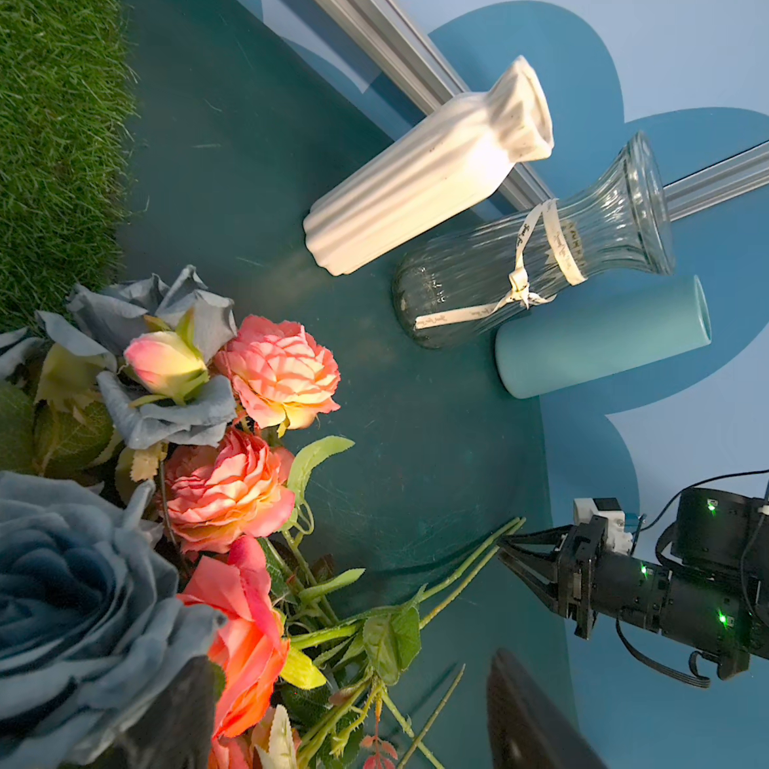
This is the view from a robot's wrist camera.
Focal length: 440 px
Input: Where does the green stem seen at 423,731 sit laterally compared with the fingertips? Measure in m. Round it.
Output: right 0.06 meters
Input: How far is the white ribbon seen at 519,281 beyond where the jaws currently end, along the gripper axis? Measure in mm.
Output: 288 millimeters
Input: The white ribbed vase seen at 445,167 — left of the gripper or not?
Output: nope
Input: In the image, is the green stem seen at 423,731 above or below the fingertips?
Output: below
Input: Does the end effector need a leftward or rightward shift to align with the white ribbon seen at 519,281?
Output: right
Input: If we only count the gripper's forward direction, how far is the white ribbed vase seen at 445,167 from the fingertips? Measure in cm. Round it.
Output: 24 centimeters
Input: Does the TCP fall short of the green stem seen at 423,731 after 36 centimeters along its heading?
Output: nope
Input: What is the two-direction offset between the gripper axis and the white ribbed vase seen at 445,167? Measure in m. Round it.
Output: right 0.06 meters, then up 0.09 meters
